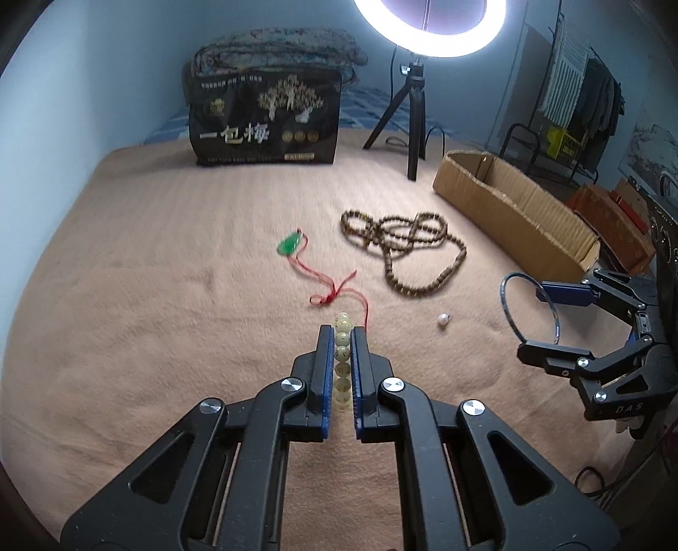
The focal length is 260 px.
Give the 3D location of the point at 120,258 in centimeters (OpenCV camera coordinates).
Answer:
(-23.7, -1.0, 20.8)

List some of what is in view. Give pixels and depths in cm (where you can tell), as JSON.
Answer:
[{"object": "bangle", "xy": [508, 314]}, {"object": "black bag", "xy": [263, 123], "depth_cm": 34.0}, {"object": "pale yellow bead bracelet", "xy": [342, 360]}, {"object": "tan blanket", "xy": [148, 318], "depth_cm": 17.3}, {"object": "ring-light tripod", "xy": [413, 119]}]

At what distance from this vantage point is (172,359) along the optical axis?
15.6 cm

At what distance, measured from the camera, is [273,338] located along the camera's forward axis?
183 mm

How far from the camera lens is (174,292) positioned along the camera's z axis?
195mm

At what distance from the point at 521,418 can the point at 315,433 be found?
0.195 metres

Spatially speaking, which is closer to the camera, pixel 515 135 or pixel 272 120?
pixel 272 120

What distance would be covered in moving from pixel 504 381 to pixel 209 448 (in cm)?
22.0

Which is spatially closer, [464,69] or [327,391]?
[327,391]

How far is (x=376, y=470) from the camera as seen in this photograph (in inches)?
4.98

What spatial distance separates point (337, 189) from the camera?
33.9 cm

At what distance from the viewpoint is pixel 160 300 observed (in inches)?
7.34

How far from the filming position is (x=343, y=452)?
0.439ft

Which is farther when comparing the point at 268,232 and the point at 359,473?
the point at 268,232

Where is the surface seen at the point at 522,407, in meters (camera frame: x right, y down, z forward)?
(0.154, 0.118, 0.156)

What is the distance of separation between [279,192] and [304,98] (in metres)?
0.157

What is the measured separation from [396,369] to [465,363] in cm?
6.1

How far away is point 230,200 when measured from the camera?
29.6 centimetres
